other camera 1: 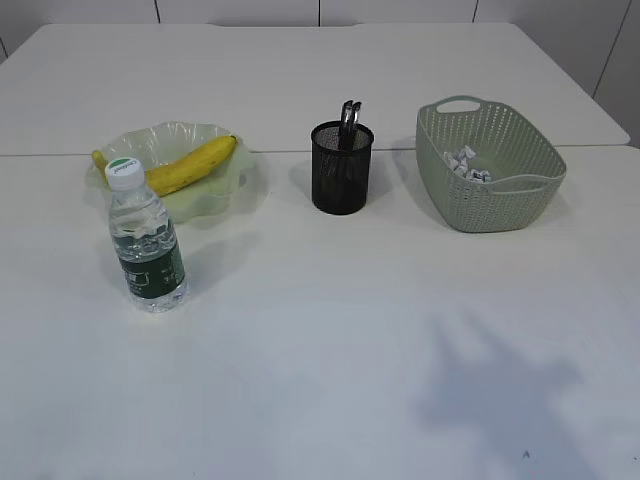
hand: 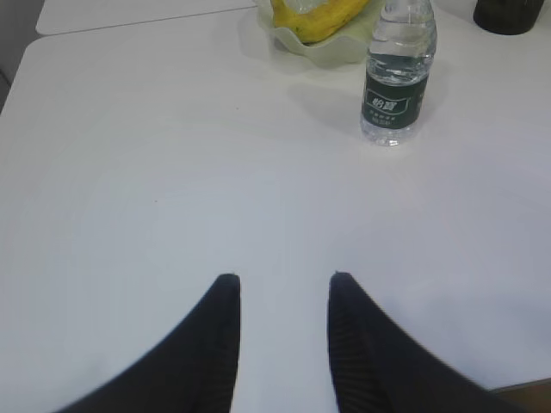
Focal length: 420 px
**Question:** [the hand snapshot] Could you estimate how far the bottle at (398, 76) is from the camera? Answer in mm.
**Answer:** 387

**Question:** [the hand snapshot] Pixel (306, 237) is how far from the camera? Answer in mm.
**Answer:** 391

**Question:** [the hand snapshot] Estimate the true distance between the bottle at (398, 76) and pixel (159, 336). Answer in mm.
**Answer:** 306

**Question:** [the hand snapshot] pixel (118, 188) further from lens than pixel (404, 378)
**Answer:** yes

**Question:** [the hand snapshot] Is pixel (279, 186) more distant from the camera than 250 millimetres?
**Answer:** yes

